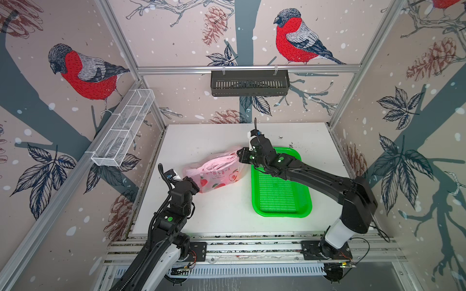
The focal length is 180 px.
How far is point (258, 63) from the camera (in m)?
0.983
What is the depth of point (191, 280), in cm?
68.4
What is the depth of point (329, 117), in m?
1.253
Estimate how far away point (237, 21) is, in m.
0.830
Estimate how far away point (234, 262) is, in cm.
72.1
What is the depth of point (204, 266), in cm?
71.5
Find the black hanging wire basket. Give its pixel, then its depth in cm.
(231, 83), 110.3 cm
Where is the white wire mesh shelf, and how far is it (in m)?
(121, 129), 0.794 m
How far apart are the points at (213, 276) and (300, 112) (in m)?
1.050
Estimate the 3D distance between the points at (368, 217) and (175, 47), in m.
1.045
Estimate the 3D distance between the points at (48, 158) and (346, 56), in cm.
130.5
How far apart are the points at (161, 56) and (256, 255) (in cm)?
106.4
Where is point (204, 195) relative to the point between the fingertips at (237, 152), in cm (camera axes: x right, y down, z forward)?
-17.0, 22.9, 7.9
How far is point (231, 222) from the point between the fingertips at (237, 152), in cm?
33.1
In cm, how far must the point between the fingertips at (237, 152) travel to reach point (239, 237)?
38.9
